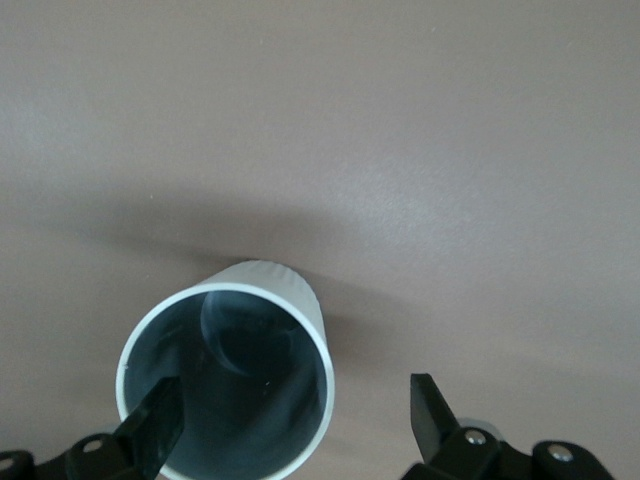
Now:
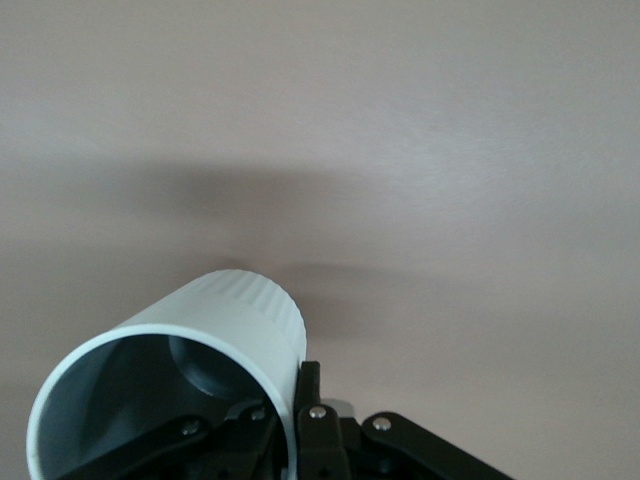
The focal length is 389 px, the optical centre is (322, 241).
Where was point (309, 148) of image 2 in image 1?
[260, 148]
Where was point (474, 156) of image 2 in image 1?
[424, 179]
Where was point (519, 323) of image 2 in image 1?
[455, 357]
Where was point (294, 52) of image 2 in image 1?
[257, 53]
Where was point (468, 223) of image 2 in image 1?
[412, 246]
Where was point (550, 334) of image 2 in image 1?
[486, 373]
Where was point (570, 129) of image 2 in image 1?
[519, 166]
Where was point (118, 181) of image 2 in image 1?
[57, 155]
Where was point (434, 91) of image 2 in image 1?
[390, 110]
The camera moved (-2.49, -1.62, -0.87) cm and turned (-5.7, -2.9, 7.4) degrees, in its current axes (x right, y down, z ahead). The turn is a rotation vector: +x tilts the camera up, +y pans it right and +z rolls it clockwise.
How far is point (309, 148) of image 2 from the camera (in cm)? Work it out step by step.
In image 1: (260, 148)
Lens distortion: small
With the camera's turn undone = (260, 148) rotated by (5.7, 2.9, -7.4) degrees = (264, 115)
Shift in x = 264 − 309 = -45 px
Pixels from centre = 264 − 322 = -58 px
Depth = (focal length × move right − pixels from centre × move ahead) / shift = (389 × (-2.49) − (-58) × (-0.87)) / (-45) = (-968.61 − 50.46) / (-45) = -1019.07 / (-45) = 22.6 cm
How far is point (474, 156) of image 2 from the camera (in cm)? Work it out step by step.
In image 1: (424, 179)
Lens distortion: small
With the camera's turn undone = (424, 179) rotated by (5.7, 2.9, -7.4) degrees = (436, 123)
Shift in x = 436 − 474 = -38 px
Pixels from centre = 436 − 322 = 114 px
Depth = (focal length × move right − pixels from centre × move ahead) / shift = (389 × (-2.49) − 114 × (-0.87)) / (-38) = (-968.61 − (-99.18)) / (-38) = -869.43 / (-38) = 22.9 cm
